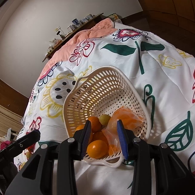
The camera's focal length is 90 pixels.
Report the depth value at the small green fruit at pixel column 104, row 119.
196 mm
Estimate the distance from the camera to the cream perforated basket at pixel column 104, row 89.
220 mm
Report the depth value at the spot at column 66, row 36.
1907 mm
